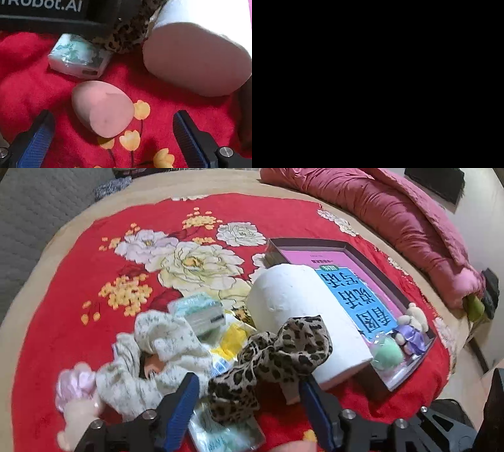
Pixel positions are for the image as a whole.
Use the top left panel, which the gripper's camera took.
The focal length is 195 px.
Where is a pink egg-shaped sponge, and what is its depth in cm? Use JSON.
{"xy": [102, 110], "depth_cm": 13.7}
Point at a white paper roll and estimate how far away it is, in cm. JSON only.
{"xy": [200, 34], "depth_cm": 12.2}
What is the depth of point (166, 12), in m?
0.138
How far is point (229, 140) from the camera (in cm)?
12.8
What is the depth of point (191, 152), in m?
0.084
